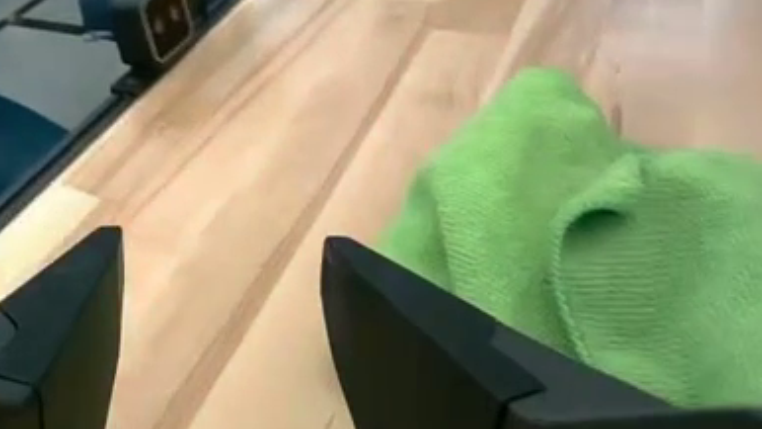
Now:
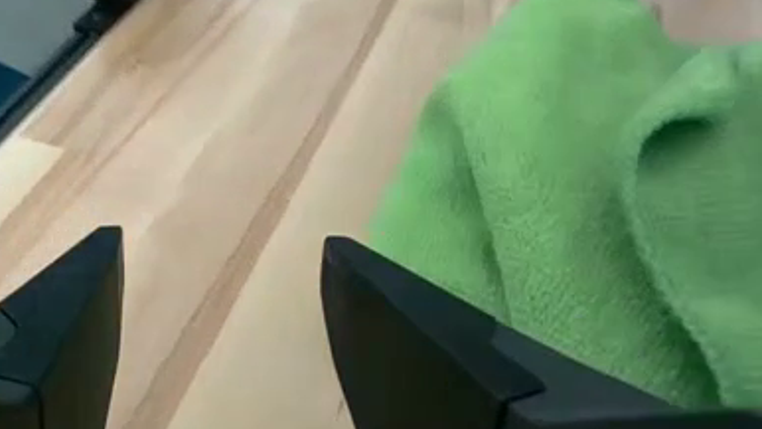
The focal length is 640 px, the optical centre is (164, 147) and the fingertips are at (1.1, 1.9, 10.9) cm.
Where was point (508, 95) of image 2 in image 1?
[476, 178]
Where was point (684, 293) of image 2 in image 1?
[590, 345]
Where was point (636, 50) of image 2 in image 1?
[586, 147]
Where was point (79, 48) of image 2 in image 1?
[116, 108]
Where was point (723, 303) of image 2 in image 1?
[623, 354]
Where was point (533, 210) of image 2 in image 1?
[489, 274]
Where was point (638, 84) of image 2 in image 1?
[582, 176]
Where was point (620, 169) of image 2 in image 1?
[551, 245]
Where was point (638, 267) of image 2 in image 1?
[561, 324]
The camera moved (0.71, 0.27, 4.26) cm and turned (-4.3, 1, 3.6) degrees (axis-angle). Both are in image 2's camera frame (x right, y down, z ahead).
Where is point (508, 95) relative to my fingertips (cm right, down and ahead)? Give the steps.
In image 1: (476, 178)
Lens distortion: small
Corrected for the turn = (476, 178) rotated by (4.3, -1, -3.6) degrees = (462, 111)
Disparity in x = 462 - 508 = -46 px
Pixels from centre = 462 - 164 = 298 px
Depth = (focal length * move right - pixels from centre * move ahead) / disparity = (640 * 0.71 - 298 * 4.26) / (-46) = (454.4 - 1269.48) / (-46) = -815.08 / (-46) = 17.7 cm
Right of the camera = (x - centre x) * depth / focal length = (508 - 164) * 17.7 / 640 = 9.5 cm
Down from the camera = (y - centre y) * depth / focal length = (95 - 147) * 17.7 / 640 = -1.4 cm
From the fingertips = (right, down, depth) - fingertips = (9.5, -1.4, 17.7) - (1.1, 1.9, 10.9) = (8.4, -3.3, 6.8) cm
Between the fingers? no
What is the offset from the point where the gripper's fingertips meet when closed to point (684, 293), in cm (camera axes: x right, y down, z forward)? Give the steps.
In image 1: (590, 345)
Lens distortion: small
Corrected for the turn = (590, 345) rotated by (4.3, -1, -3.6) degrees = (576, 266)
Disparity in x = 576 - 684 = -108 px
Pixels from centre = 576 - 164 = 412 px
Depth = (focal length * move right - pixels from centre * move ahead) / disparity = (640 * 0.71 - 412 * 4.26) / (-108) = (454.4 - 1755.12) / (-108) = -1300.72 / (-108) = 12.0 cm
Right of the camera ≈ 9.9 cm
Down from the camera ≈ 2.8 cm
From the fingertips = (right, down, depth) - fingertips = (9.9, 2.8, 12.0) - (1.1, 1.9, 10.9) = (8.8, 0.9, 1.1) cm
Between the fingers? no
